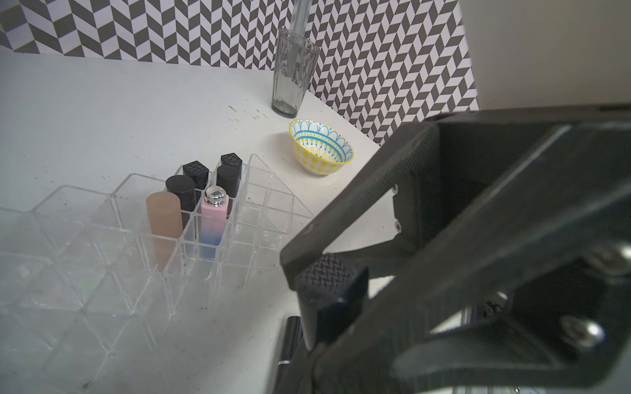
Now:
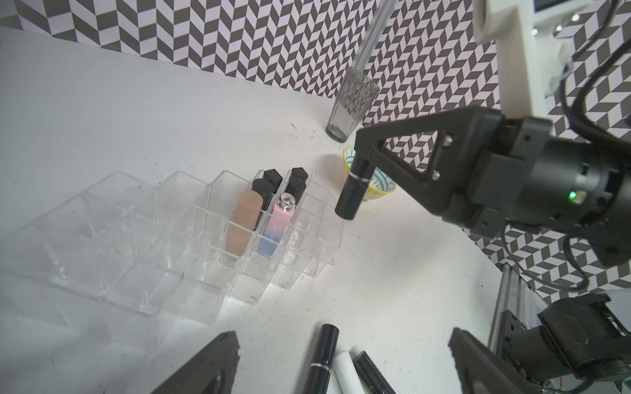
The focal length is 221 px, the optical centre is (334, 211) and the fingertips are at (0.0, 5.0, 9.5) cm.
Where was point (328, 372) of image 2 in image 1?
[296, 366]
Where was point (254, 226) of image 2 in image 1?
[180, 231]
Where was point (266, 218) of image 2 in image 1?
[195, 219]
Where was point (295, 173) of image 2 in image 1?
[225, 161]
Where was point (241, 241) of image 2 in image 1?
[166, 253]
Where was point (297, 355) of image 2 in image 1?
[263, 356]
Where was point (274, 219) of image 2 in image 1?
[206, 219]
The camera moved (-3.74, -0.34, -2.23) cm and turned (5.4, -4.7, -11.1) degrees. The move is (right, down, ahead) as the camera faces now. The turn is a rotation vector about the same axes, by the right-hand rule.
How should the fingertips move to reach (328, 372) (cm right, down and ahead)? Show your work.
In image 1: (296, 366)
Lens distortion: small
Without the rotation = (296, 366) rotated by (-5.4, 4.7, 11.1) degrees = (280, 387)
Parallax in x = 280 - 328 = -48 px
Pixels from centre = 280 - 334 = -54 px
Depth = (focal length * move right - pixels from centre * move ahead) / parallax = (221 * (-3.74) - (-54) * (-2.23)) / (-48) = (-826.54 - 120.42) / (-48) = -946.96 / (-48) = 19.7 cm
Right of the camera: about -0.7 cm
Down from the camera: about 13.4 cm
Offset = (right, down, depth) - fingertips = (-0.7, 13.4, 19.7) - (0.0, 5.0, 9.5) = (-0.7, 8.4, 10.2) cm
Is that point where the fingertips would close? no
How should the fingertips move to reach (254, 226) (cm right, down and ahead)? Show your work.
In image 1: (180, 231)
Lens distortion: small
Without the rotation = (180, 231) rotated by (-5.4, 4.7, 11.1) degrees = (202, 223)
Parallax in x = 202 - 254 = -52 px
Pixels from centre = 202 - 334 = -132 px
Depth = (focal length * move right - pixels from centre * move ahead) / parallax = (221 * (-3.74) - (-132) * (-2.23)) / (-52) = (-826.54 - 294.36) / (-52) = -1120.9 / (-52) = 21.6 cm
Right of the camera = (x - centre x) * depth / focal length = (254 - 334) * 21.6 / 221 = -7.8 cm
Down from the camera = (y - centre y) * depth / focal length = (226 - 211) * 21.6 / 221 = 1.5 cm
Offset = (right, down, depth) - fingertips = (-7.8, 1.5, 21.6) - (0.0, 5.0, 9.5) = (-7.8, -3.5, 12.1) cm
Is that point where the fingertips would close? no
